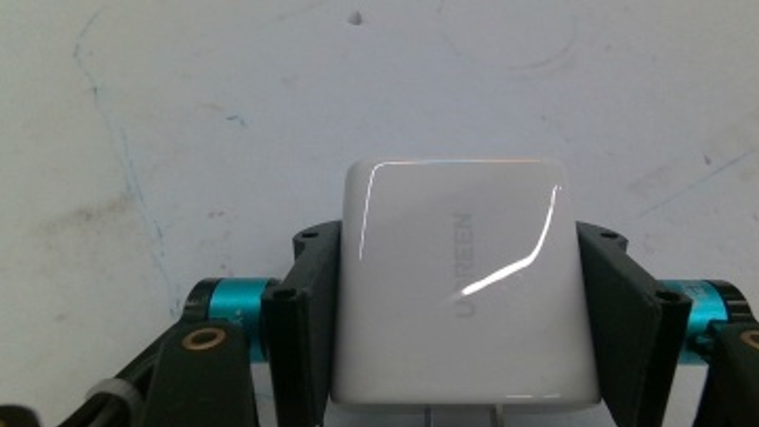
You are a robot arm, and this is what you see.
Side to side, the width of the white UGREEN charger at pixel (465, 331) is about 4 cm.
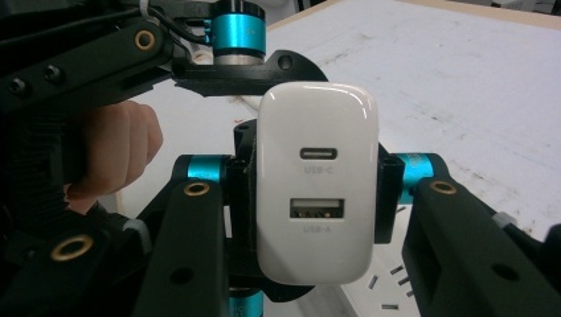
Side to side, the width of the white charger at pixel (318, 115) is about 3 cm.
